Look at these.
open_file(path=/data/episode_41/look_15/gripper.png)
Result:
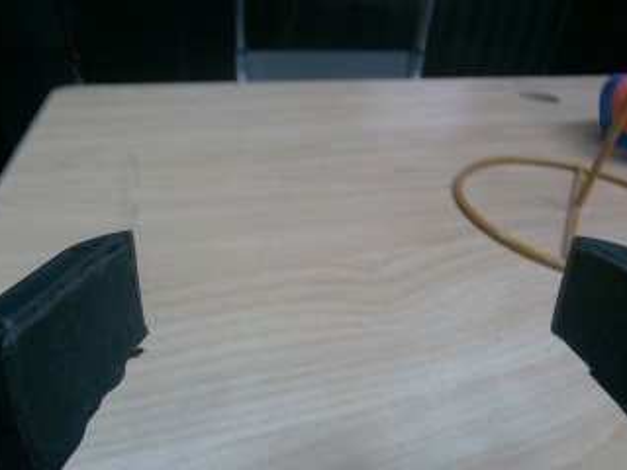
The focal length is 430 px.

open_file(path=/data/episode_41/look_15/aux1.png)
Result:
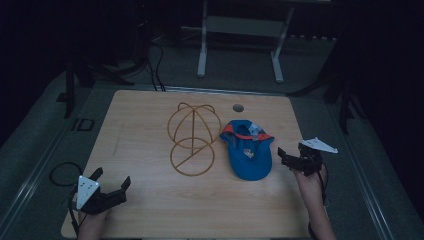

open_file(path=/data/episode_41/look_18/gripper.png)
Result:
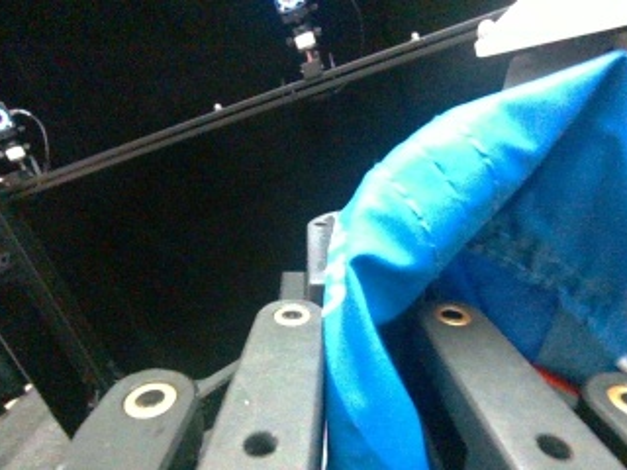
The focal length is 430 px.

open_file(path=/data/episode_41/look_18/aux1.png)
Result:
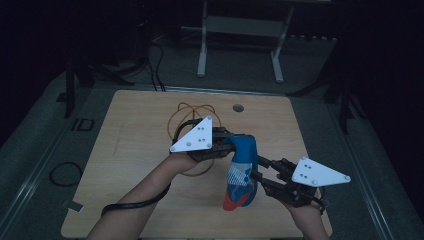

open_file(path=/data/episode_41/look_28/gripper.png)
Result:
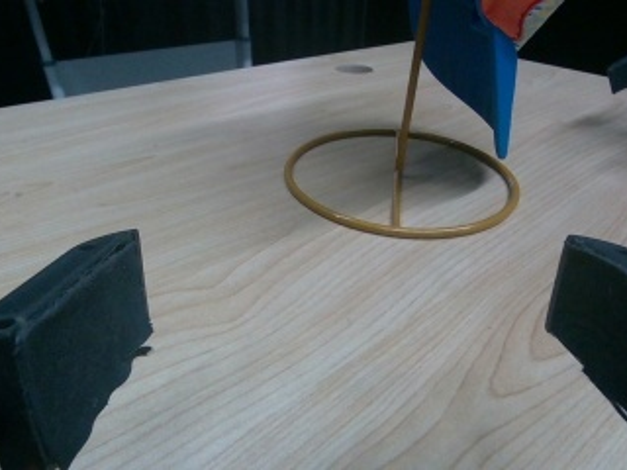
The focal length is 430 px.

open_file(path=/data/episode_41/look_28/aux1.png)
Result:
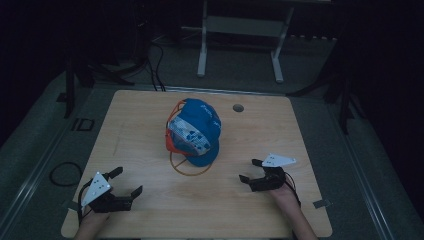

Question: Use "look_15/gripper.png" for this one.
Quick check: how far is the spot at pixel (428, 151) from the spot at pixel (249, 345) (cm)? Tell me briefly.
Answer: I'd say 25.1 cm.

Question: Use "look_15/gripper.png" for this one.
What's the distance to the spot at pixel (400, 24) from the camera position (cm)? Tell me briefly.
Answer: Approximately 192.8 cm.

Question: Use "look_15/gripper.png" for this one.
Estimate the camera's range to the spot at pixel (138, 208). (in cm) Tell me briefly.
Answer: Somewhere near 25.7 cm.

